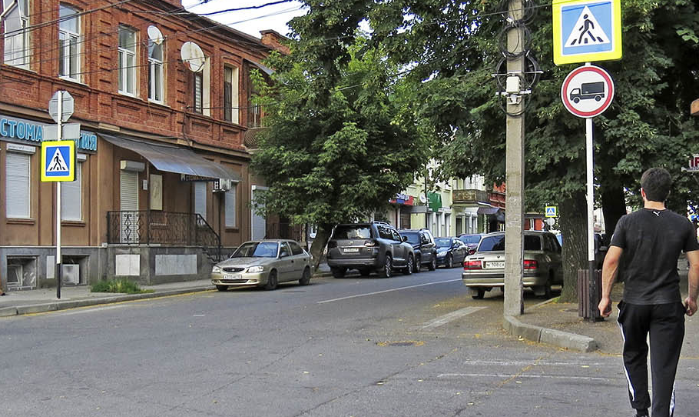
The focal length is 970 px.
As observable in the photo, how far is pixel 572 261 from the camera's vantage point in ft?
56.2

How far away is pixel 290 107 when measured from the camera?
3284 cm

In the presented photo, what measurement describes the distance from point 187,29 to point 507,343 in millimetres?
24020

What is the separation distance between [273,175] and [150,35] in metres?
6.46

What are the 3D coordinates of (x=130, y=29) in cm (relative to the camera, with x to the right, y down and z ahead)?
(-699, -569, 3069)

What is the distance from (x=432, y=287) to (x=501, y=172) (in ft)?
28.2

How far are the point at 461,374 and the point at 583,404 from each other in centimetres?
211

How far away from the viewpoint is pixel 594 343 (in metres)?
11.6

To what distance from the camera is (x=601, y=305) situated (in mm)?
6605

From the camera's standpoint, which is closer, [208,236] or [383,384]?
[383,384]

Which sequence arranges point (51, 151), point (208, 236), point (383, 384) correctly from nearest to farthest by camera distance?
1. point (383, 384)
2. point (51, 151)
3. point (208, 236)

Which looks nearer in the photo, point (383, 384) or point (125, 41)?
point (383, 384)

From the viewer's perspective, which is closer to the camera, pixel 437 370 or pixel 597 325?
pixel 437 370

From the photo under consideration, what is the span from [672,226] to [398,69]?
13192mm

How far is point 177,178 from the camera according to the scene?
33010 millimetres

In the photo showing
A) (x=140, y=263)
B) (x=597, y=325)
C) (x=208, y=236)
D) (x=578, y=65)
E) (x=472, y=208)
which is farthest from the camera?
(x=472, y=208)

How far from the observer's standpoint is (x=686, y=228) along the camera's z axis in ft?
21.1

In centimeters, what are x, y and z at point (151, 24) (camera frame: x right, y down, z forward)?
(-651, -605, 3164)

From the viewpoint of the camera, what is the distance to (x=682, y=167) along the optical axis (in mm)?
15727

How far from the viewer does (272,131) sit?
3409 cm

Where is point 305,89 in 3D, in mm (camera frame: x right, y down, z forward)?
(-929, -2497, 20251)

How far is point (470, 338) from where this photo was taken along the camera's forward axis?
1318 centimetres

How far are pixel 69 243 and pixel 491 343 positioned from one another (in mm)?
17484
